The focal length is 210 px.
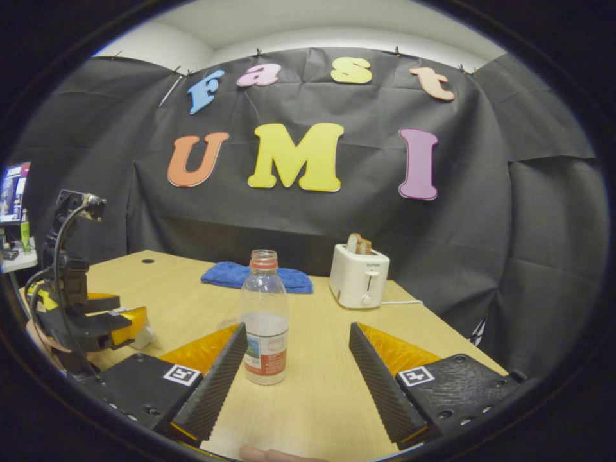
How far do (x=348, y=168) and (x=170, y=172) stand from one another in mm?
862

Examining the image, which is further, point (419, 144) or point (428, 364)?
point (419, 144)

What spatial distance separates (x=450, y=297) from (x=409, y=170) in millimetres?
552

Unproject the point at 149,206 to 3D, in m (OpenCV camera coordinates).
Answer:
(-0.839, -0.157, 0.845)

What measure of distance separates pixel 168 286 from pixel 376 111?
102.9 cm

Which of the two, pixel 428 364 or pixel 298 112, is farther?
pixel 298 112

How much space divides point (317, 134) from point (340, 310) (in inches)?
27.40

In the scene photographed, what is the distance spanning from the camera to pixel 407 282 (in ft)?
2.28

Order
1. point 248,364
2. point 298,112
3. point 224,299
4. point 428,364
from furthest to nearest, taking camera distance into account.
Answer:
1. point 298,112
2. point 224,299
3. point 248,364
4. point 428,364

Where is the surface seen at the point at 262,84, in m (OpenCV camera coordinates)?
(-0.213, -0.822, 0.744)

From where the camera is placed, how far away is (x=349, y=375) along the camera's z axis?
0.24m

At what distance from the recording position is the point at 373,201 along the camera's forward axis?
0.69 meters

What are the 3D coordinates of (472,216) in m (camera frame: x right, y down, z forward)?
(0.607, -0.066, 0.575)

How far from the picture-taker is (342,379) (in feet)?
0.76

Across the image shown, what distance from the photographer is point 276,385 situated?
0.685ft

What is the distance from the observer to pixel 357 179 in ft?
2.29

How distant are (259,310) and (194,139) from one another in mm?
1029

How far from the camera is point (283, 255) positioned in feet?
2.53

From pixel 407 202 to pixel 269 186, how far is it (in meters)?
0.51

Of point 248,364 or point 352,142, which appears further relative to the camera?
point 352,142

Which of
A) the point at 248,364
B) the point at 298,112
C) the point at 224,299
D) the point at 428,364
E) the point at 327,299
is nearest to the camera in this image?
the point at 428,364

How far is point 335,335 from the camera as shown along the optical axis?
36.9 cm

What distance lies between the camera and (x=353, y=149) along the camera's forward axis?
69.8 cm
